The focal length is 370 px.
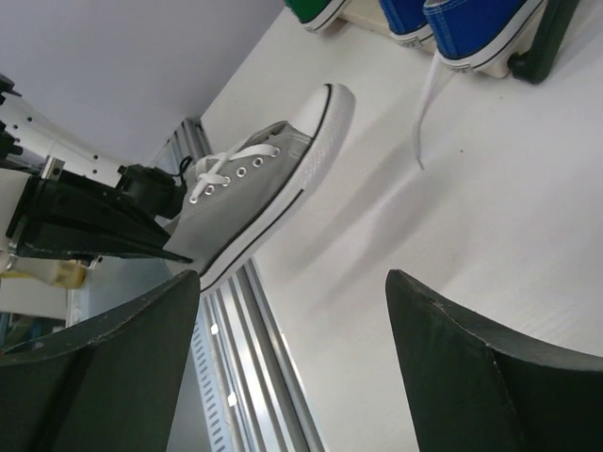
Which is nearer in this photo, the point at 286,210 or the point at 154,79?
the point at 286,210

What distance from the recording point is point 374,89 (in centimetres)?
49.0

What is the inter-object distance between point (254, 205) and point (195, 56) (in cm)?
61.3

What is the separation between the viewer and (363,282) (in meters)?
0.40

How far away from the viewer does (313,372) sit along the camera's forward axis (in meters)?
0.41

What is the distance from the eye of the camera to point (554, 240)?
29.6cm

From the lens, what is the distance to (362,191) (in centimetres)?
44.7

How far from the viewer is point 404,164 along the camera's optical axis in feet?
1.37

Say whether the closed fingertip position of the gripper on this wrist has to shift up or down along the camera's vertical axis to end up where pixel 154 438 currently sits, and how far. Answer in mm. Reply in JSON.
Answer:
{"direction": "down", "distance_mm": 38}

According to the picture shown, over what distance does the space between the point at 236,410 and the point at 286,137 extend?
0.35 m

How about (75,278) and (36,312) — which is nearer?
(75,278)

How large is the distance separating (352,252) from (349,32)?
36.1cm

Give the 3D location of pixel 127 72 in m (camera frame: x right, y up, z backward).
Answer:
(-0.363, 0.327, -0.765)

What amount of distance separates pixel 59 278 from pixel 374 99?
0.87 m

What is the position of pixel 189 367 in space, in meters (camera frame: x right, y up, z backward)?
(-0.170, -0.211, -0.559)

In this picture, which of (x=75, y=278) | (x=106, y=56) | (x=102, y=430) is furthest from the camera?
(x=75, y=278)

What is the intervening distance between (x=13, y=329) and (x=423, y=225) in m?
3.43

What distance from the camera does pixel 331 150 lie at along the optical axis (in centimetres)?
29.9

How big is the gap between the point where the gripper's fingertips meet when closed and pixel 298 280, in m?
0.32

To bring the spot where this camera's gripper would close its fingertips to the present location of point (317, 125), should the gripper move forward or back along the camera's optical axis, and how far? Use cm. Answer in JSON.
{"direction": "forward", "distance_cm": 15.0}

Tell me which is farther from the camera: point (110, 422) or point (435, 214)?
point (435, 214)

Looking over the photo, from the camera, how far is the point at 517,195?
326 millimetres

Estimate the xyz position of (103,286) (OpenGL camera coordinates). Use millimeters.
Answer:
(-478, -139, -884)

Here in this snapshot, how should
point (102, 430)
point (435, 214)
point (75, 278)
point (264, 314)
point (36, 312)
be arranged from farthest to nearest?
point (36, 312), point (75, 278), point (264, 314), point (435, 214), point (102, 430)

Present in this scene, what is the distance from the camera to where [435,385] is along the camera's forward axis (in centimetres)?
9.6

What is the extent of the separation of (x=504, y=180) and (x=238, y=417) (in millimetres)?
404

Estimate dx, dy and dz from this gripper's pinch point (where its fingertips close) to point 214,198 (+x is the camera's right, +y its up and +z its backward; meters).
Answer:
(-0.071, 0.047, -0.169)
